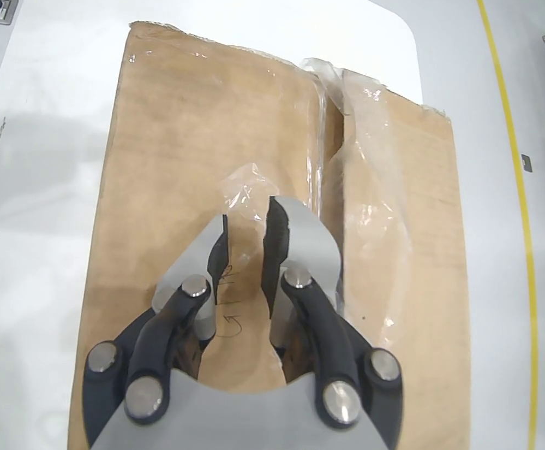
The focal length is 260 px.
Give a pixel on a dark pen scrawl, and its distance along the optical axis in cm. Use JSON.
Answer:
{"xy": [231, 317], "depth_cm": 12.5}

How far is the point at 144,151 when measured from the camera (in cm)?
12.0

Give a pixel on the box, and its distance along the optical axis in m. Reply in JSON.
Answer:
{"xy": [171, 160], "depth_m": 0.124}

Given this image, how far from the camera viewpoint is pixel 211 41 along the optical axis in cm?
13.9

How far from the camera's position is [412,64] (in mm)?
475

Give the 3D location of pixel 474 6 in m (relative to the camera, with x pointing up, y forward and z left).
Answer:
(1.621, 1.882, -1.521)

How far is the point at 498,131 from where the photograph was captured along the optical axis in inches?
68.50

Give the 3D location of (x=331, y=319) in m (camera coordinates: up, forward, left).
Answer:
(-0.028, 0.078, -0.016)

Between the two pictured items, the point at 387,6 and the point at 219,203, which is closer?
the point at 219,203

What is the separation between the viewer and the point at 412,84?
18.32 inches

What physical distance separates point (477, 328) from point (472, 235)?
0.489 m

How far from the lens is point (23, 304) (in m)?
0.211

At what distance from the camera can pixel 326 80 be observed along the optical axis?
0.160 meters

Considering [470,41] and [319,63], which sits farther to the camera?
[470,41]

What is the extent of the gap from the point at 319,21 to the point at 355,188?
1.250 feet

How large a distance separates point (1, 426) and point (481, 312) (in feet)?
6.092

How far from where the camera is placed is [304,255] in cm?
9.9

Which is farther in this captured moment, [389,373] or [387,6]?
[387,6]

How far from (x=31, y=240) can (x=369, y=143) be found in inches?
11.73
